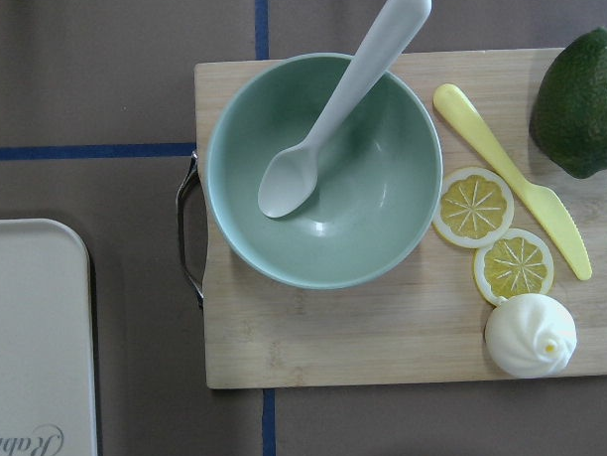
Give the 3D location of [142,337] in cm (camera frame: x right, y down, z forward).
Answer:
(-12.4, 8.4, 35.2)

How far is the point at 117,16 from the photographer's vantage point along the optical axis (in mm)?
350

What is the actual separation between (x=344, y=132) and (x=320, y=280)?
10.6 centimetres

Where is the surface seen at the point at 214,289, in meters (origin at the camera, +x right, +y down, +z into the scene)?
(-0.065, 0.045, 0.336)

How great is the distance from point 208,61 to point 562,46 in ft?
0.880

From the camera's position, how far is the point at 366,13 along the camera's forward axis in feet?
1.139

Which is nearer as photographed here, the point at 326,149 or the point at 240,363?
the point at 326,149

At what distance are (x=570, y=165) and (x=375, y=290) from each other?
0.515 feet

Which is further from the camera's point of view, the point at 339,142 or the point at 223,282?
the point at 223,282

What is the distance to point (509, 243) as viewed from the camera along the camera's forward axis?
33.8cm

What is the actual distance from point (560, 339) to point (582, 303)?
56mm

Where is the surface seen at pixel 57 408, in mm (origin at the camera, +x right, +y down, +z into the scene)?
(-190, 139, 352)

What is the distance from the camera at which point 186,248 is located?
1.148ft

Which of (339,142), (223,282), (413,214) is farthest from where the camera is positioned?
(223,282)

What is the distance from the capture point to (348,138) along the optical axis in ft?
1.022

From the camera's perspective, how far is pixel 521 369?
313 millimetres

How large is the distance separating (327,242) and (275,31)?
168 millimetres

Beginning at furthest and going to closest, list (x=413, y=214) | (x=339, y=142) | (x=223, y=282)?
(x=223, y=282) → (x=339, y=142) → (x=413, y=214)

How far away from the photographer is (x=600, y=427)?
346 millimetres

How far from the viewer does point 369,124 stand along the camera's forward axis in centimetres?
30.1

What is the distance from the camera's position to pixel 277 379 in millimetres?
339

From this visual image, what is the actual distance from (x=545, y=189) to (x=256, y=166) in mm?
212
